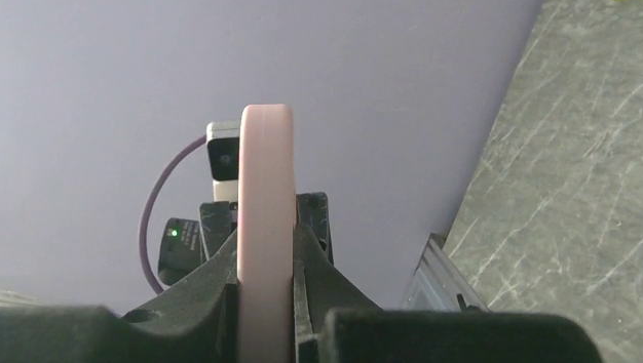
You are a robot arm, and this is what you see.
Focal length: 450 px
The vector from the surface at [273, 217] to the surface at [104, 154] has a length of 72.3 centimetres.
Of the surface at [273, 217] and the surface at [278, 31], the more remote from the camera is the surface at [278, 31].
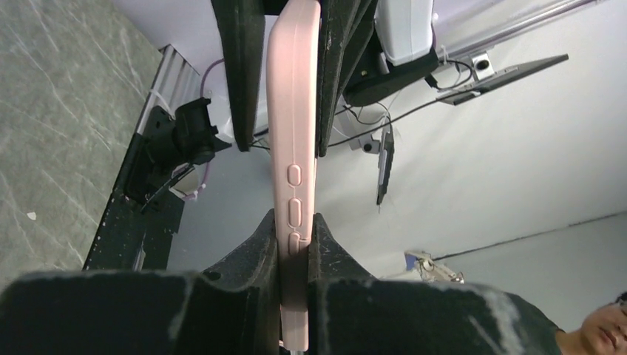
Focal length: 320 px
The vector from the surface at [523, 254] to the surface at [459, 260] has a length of 43.0 centimetres.
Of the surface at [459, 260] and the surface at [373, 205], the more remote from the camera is the surface at [459, 260].
